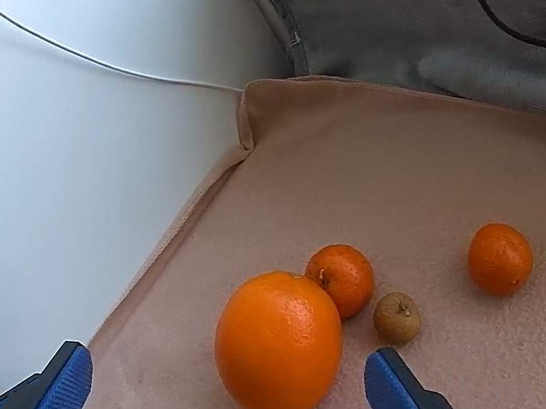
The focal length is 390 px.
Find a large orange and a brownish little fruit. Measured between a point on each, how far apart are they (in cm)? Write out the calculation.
Large orange: pixel (279, 326), depth: about 17.1 cm
Brownish little fruit: pixel (396, 314), depth: about 17.7 cm
Difference in the image plane: about 6.0 cm
Depth difference = 17.7 - 17.1 = 0.6 cm
Total distance = sqrt(difference in the image plane^2 + depth difference^2) = sqrt(6.0^2 + 0.6^2) = 6.0 cm
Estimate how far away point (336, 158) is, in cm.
28.2
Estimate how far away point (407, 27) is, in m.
0.23
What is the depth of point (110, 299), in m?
0.31
